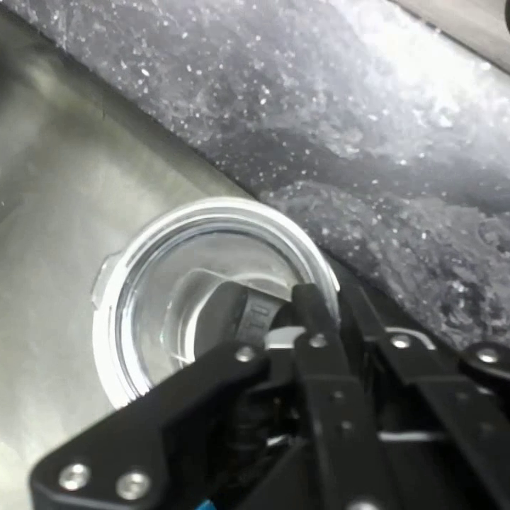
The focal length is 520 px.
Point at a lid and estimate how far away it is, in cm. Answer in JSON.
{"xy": [222, 243], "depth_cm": 18.9}
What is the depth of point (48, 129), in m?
0.363
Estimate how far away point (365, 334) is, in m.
0.137
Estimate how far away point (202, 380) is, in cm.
10.9
